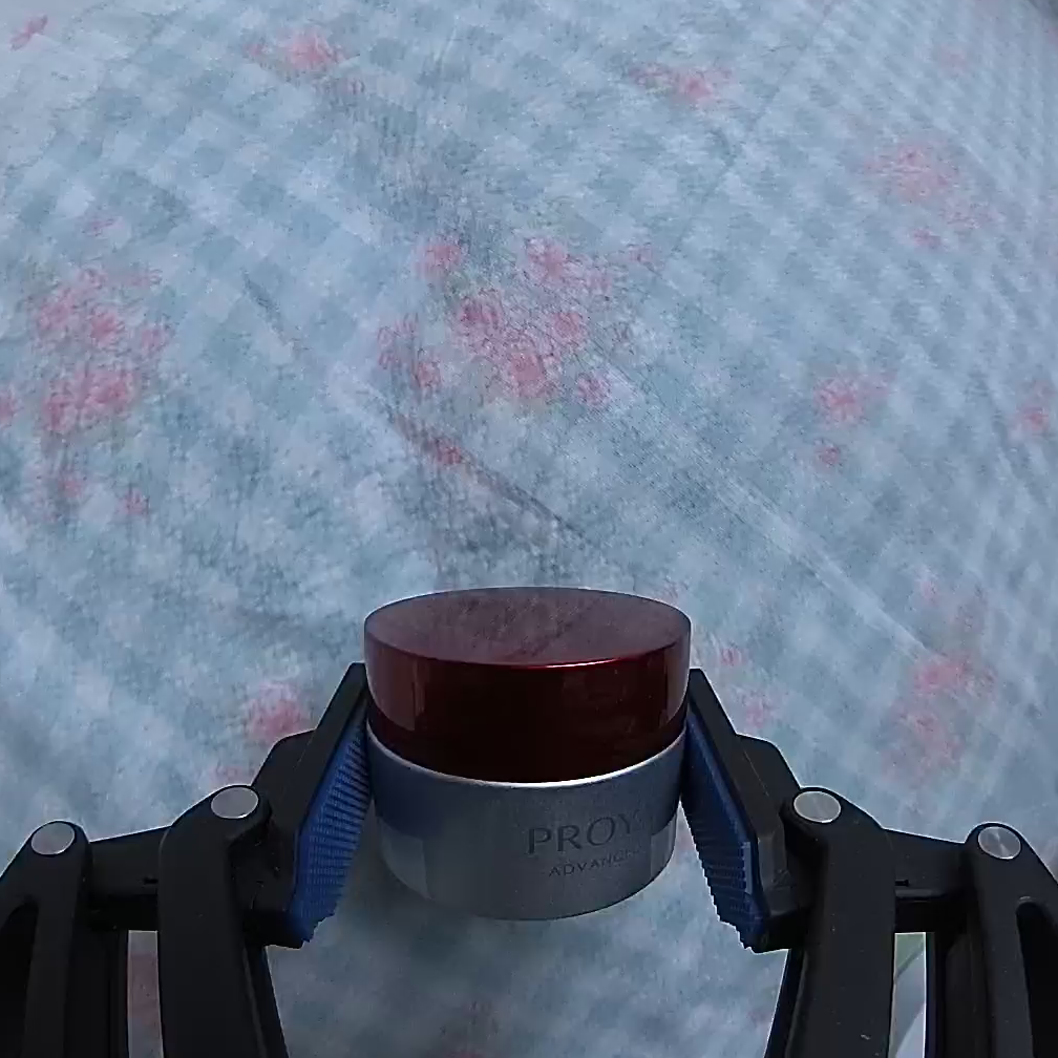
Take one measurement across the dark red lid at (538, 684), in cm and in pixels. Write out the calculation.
True span ≈ 4.7 cm
Edges: (368, 684), (685, 684)
Span in pixels = 685 − 368 = 317 px
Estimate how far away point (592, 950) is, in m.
0.123
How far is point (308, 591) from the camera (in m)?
0.115
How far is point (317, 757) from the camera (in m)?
0.086
